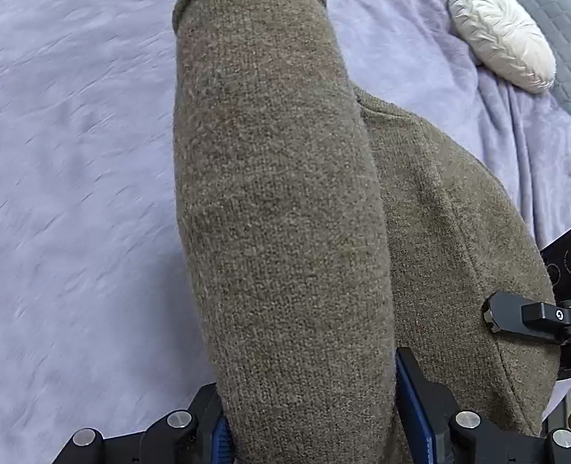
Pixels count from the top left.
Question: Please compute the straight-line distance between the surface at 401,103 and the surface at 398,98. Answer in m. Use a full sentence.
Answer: The distance from the surface at 401,103 to the surface at 398,98 is 0.010 meters.

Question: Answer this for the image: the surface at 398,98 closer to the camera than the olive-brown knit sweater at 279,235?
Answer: No.

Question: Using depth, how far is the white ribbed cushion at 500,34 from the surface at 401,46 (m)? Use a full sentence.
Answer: From the white ribbed cushion at 500,34 to the surface at 401,46 it is 0.303 meters.

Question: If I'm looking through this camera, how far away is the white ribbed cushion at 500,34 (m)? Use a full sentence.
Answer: The distance between the lens and the white ribbed cushion at 500,34 is 0.561 meters.

